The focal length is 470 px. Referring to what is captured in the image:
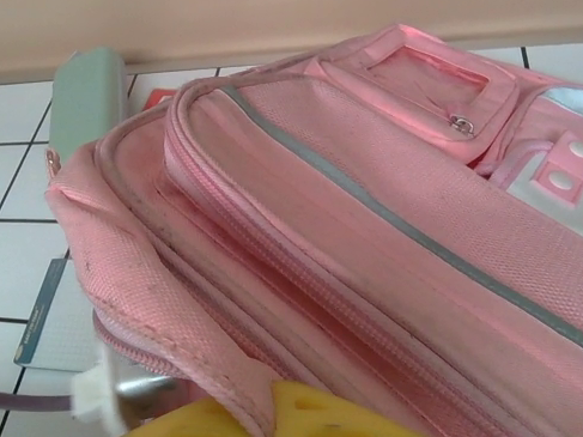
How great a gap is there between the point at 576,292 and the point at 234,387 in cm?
19.0

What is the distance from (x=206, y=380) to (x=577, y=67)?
0.47 m

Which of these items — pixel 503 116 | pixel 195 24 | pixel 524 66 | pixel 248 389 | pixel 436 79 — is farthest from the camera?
pixel 195 24

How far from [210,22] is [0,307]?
1.165ft

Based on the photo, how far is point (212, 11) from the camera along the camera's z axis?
502mm

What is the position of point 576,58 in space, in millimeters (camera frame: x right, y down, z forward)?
(252, -142, 441)

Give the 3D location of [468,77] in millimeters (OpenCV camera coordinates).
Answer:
(129, -103, 359)

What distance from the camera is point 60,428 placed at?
0.33m

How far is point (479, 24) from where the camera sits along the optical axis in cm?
47.8

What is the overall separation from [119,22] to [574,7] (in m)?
0.46

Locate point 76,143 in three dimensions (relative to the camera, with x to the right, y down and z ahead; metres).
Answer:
(-0.196, -0.069, 0.417)

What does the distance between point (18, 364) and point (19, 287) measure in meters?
0.07

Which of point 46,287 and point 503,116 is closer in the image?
point 503,116

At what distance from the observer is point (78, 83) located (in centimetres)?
46.3

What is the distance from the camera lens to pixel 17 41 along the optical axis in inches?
21.90

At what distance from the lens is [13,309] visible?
0.39 m

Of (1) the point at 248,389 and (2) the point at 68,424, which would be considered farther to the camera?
(2) the point at 68,424

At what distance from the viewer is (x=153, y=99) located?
1.618 ft

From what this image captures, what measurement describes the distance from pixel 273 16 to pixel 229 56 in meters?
0.07

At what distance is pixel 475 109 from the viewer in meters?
0.33

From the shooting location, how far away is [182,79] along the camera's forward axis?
51.0cm

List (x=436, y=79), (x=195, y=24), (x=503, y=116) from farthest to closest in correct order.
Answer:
1. (x=195, y=24)
2. (x=436, y=79)
3. (x=503, y=116)

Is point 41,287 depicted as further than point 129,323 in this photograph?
Yes
